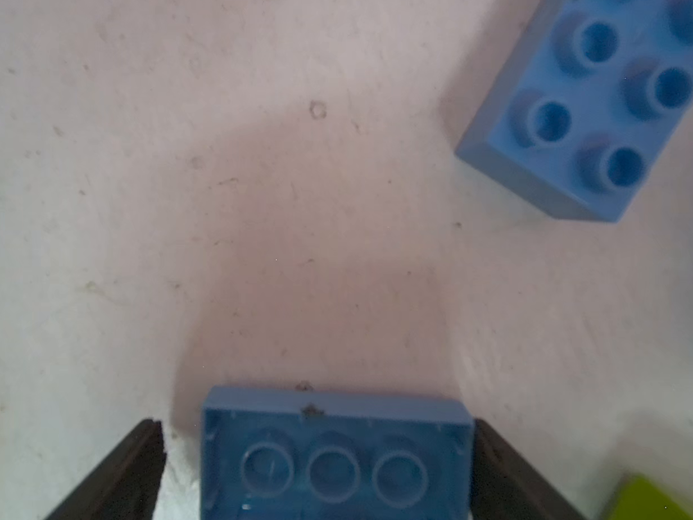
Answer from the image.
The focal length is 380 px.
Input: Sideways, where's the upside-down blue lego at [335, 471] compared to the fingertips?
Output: 0.8cm right.
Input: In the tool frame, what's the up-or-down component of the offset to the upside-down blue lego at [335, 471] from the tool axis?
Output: 0.5cm down.
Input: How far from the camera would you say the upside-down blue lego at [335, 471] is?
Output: About 9.3cm.
